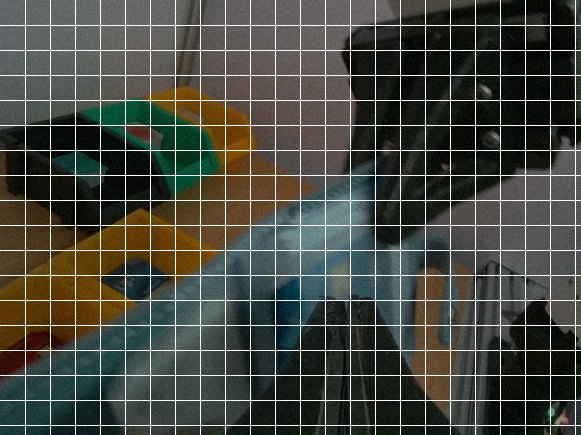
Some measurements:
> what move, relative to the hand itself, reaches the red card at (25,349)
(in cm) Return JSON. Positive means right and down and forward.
{"right_cm": -28.5, "down_cm": 23.7, "forward_cm": 19.4}
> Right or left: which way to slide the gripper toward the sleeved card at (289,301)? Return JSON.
{"estimate": "left"}
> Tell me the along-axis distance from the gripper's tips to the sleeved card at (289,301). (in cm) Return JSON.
{"estimate_cm": 1.4}
